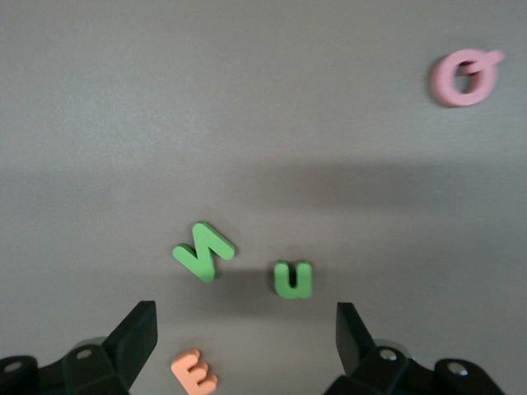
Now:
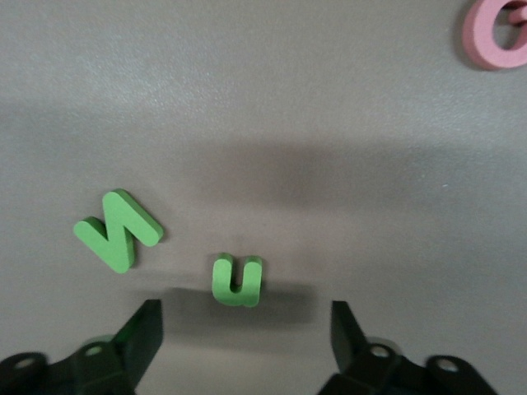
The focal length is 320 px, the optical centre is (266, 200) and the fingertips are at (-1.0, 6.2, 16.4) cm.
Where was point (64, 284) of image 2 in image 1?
[166, 295]
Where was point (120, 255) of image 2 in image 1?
[207, 269]
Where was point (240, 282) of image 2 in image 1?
[295, 280]
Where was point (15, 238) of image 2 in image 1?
[129, 264]
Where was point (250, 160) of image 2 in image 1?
[292, 187]
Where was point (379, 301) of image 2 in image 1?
[400, 284]
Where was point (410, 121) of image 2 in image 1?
[404, 147]
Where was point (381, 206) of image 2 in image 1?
[393, 211]
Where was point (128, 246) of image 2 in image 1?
[212, 261]
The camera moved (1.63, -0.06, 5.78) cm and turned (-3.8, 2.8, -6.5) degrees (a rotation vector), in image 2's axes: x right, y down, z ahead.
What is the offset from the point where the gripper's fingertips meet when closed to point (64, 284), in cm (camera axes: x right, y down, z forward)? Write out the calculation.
Same point in image 1: (166, 295)
Lens distortion: small
Corrected for the turn = (166, 295) rotated by (3.8, -2.8, 6.5) degrees = (141, 261)
Parallax in x = 141 − 64 = 77 px
Pixels from centre = 141 − 266 = -125 px
Depth = (focal length × move right − pixels from centre × move ahead) / parallax = (320 × 1.63 − (-125) × 5.78) / 77 = (521.6 − (-722.5)) / 77 = 1244.1 / 77 = 16.2 cm
Right of the camera = (x − centre x) × depth / focal length = (64 − 266) × 16.2 / 320 = -10.2 cm
Down from the camera = (y − centre y) × depth / focal length = (284 − 200) × 16.2 / 320 = 4.3 cm
Offset = (right, down, depth) − fingertips = (-10.2, 4.3, 16.2) − (-1.0, 6.2, 16.4) = (-9.2, -1.9, -0.2) cm
Between the fingers? no
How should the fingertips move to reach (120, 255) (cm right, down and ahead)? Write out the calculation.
Same point in image 1: (207, 269)
Lens distortion: small
Corrected for the turn = (207, 269) rotated by (3.8, -2.8, 6.5) degrees = (185, 240)
Parallax in x = 185 − 120 = 65 px
Pixels from centre = 185 − 266 = -81 px
Depth = (focal length × move right − pixels from centre × move ahead) / parallax = (320 × 1.63 − (-81) × 5.78) / 65 = (521.6 − (-468.18)) / 65 = 989.78 / 65 = 15.2 cm
Right of the camera = (x − centre x) × depth / focal length = (120 − 266) × 15.2 / 320 = -6.9 cm
Down from the camera = (y − centre y) × depth / focal length = (255 − 200) × 15.2 / 320 = 2.6 cm
Offset = (right, down, depth) − fingertips = (-6.9, 2.6, 15.2) − (-1.0, 6.2, 16.4) = (-5.9, -3.6, -1.2) cm
Between the fingers? no
